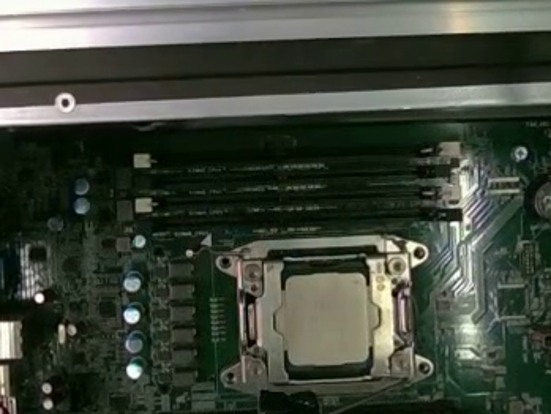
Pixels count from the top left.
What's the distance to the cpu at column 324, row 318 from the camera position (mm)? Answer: around 300 millimetres
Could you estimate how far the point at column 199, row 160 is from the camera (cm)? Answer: around 30.0 centimetres
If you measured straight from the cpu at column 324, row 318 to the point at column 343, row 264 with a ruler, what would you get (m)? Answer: around 0.027 metres
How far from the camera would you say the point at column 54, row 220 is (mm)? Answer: around 298 millimetres
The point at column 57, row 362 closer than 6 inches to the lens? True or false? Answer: false
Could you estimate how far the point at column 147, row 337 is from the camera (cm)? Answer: around 30.2 centimetres
